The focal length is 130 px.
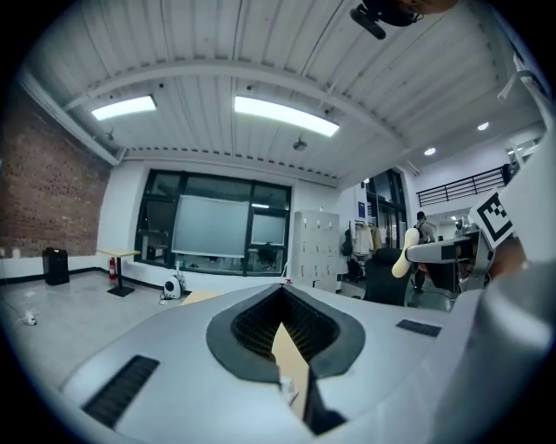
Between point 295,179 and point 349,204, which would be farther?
point 349,204

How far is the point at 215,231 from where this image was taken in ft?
8.38

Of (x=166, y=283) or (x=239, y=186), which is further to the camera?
(x=239, y=186)

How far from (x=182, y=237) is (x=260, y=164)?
7.281 feet

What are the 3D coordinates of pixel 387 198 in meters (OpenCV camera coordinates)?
(4.279, -0.904, 4.283)

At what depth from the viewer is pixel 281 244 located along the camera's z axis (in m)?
2.93

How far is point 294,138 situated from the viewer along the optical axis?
192.2 centimetres

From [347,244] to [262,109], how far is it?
2947 mm

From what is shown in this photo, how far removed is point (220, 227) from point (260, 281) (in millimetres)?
1399

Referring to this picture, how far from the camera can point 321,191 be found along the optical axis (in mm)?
3065

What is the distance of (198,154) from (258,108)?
1.85m

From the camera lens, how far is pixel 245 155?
2.44m

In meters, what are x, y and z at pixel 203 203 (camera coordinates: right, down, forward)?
(-1.616, -0.376, 2.558)

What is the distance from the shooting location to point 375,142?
1677 mm

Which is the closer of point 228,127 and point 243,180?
point 228,127

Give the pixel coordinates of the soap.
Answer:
(401, 259)

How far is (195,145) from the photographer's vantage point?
202.9cm

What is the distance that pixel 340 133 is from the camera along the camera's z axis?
1672 mm
